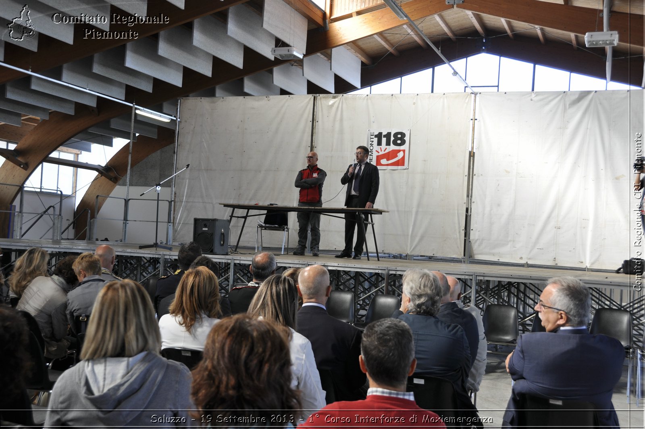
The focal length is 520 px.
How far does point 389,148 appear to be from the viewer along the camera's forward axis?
8.85m

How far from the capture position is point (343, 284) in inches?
365

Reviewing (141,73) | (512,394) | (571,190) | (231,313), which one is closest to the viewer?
(512,394)

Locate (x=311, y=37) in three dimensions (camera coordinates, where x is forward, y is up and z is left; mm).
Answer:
(11188, 3793, 246)

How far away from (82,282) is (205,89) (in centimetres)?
994

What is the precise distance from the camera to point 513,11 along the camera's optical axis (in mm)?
9570

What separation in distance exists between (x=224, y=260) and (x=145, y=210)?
9925mm

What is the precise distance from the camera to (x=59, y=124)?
44.2 ft

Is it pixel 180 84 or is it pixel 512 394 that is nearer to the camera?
pixel 512 394

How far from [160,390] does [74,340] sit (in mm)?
2387

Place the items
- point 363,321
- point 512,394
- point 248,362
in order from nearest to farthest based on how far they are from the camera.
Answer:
point 248,362
point 512,394
point 363,321

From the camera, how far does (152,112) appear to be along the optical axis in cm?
1055

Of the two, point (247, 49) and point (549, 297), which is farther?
point (247, 49)

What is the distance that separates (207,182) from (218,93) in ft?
11.4

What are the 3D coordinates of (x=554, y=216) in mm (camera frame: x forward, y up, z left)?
(7848, -24, -3482)

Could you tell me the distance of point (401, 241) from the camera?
28.5 ft

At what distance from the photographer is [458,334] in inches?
95.4

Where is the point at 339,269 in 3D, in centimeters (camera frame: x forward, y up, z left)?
(675, -71, -22)

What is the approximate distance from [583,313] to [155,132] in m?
14.7

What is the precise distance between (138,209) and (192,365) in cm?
1472

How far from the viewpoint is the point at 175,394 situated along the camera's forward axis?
5.45 ft

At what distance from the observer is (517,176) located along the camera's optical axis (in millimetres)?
8016

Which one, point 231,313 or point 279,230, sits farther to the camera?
point 279,230
